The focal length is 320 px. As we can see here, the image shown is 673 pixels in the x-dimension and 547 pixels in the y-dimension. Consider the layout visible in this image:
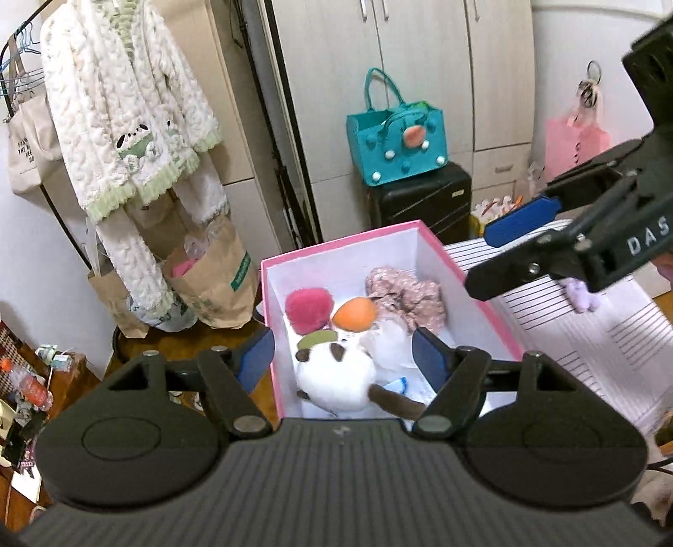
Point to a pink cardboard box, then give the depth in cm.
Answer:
(463, 307), 30.4 cm

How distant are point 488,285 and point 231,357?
11.4cm

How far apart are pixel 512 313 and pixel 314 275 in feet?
0.869

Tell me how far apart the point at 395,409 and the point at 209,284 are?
0.828m

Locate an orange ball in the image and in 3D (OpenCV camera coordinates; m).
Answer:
(356,314), at (0.018, 0.060, 0.344)

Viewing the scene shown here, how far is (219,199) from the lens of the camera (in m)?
1.080

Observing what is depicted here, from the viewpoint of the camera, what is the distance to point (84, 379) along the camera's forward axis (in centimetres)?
57.1

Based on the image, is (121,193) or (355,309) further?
(121,193)

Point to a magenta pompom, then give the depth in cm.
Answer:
(308,310), 36.8 cm

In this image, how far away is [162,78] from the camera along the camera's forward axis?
0.681 m

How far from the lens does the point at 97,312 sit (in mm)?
1018

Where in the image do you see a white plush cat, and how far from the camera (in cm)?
(337, 375), 26.9 cm

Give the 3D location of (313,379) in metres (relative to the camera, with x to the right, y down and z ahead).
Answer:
(-0.024, 0.109, 0.273)

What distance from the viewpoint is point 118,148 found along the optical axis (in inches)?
21.79

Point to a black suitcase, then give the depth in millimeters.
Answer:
(421, 202), 937 millimeters

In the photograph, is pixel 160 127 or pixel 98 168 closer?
pixel 98 168

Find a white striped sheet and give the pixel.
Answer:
(610, 337)

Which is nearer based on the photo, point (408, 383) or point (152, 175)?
point (408, 383)

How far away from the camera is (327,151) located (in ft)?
3.293

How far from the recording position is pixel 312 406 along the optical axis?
0.310 metres

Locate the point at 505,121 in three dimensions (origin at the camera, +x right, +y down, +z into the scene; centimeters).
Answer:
(66.7, -55.6, 104.8)

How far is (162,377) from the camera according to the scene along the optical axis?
72 millimetres

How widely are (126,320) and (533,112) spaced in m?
1.880
